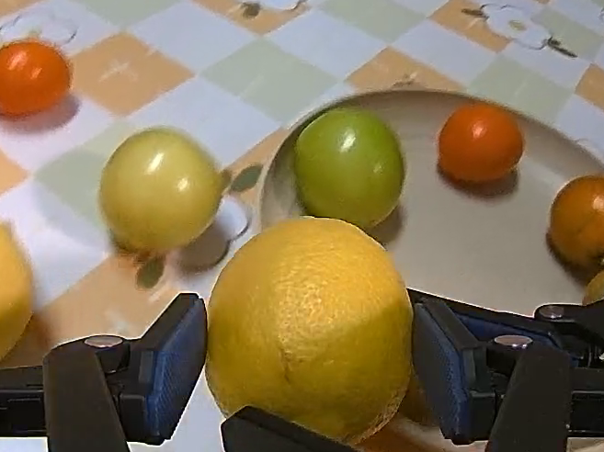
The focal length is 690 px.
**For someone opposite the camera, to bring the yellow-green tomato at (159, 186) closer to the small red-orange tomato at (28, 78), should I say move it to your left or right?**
Right

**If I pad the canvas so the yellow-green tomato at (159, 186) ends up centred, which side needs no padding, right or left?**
Right

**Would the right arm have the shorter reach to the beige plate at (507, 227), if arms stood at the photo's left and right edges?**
Yes

